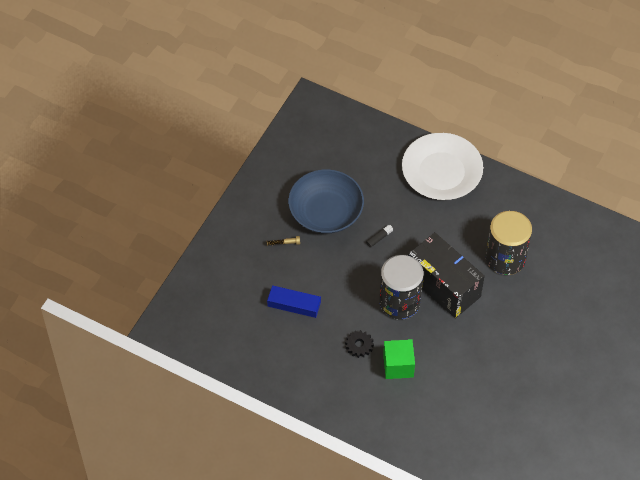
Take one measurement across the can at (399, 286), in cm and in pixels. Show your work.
Physical span ≈ 7.2 cm
Edge pixels: (380, 285), (421, 288)
Apparent span = √((421 − 380)² + (288 − 285)²) = 41 px
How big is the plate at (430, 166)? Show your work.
Physical span ≈ 15.1 cm
Edge pixels: (402, 166), (482, 166)
Apparent span = 482 − 402 = 80 px
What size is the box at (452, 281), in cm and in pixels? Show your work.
Physical span ≈ 14.4 cm
Edge pixels: (415, 248), (475, 301)
Apparent span = √((475 − 415)² + (301 − 248)²) = 80 px
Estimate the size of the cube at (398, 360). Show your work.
Physical span ≈ 6.5 cm
Edge pixels: (397, 340), (400, 377)
Apparent span = √((400 − 397)² + (377 − 340)²) = 37 px
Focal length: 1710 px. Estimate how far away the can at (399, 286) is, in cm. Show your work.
Distance from the camera = focal length × physical span ÷ apparent span = 1710 × 7.2 ÷ 41 = 300.3 cm
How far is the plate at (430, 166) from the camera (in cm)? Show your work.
Distance from the camera = focal length × physical span ÷ apparent span = 1710 × 15.1 ÷ 80 = 322.8 cm
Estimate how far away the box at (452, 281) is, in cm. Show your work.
Distance from the camera = focal length × physical span ÷ apparent span = 1710 × 14.4 ÷ 80 = 307.8 cm
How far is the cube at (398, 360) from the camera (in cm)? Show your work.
Distance from the camera = focal length × physical span ÷ apparent span = 1710 × 6.5 ÷ 37 = 300.4 cm
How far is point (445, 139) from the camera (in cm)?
325.1
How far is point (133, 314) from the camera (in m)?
4.11
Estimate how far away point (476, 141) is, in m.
4.38
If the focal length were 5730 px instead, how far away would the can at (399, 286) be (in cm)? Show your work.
Distance from the camera = focal length × physical span ÷ apparent span = 5730 × 7.2 ÷ 41 = 1006.2 cm
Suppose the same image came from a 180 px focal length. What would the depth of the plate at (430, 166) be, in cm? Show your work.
Distance from the camera = focal length × physical span ÷ apparent span = 180 × 15.1 ÷ 80 = 34.0 cm
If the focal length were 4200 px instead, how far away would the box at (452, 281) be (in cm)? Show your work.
Distance from the camera = focal length × physical span ÷ apparent span = 4200 × 14.4 ÷ 80 = 756.0 cm
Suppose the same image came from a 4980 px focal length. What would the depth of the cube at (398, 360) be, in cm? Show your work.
Distance from the camera = focal length × physical span ÷ apparent span = 4980 × 6.5 ÷ 37 = 874.9 cm
